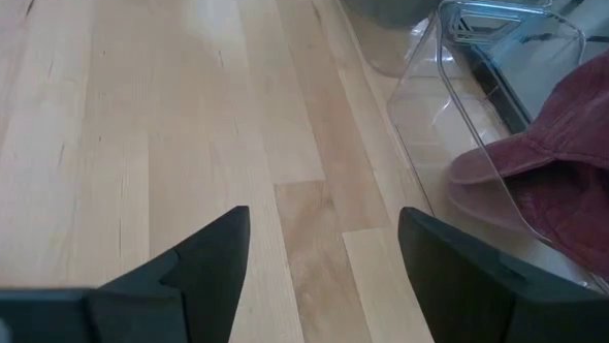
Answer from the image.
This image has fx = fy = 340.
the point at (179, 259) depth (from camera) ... 3 inches.
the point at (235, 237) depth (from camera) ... 3 inches.
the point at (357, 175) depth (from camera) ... 12 inches.
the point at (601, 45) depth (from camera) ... 105 inches.
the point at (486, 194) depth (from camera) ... 10 inches.
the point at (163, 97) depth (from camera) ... 11 inches.
